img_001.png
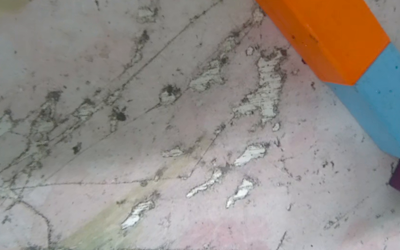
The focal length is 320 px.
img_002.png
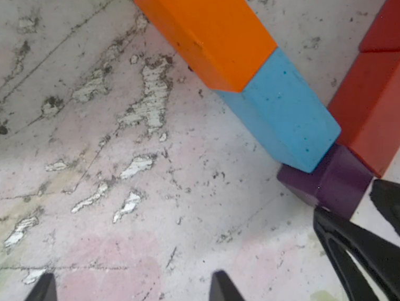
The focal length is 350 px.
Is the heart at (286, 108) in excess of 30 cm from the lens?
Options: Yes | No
No
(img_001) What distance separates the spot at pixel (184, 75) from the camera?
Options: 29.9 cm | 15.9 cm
15.9 cm
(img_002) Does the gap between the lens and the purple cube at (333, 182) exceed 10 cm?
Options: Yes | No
Yes
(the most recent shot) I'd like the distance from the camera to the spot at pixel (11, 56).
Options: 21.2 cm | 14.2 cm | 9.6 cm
14.2 cm
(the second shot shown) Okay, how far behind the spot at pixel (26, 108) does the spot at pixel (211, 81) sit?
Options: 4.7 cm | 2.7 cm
2.7 cm
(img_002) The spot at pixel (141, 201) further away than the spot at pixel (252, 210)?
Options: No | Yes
No
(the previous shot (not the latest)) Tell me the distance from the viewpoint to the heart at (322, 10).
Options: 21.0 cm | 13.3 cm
13.3 cm
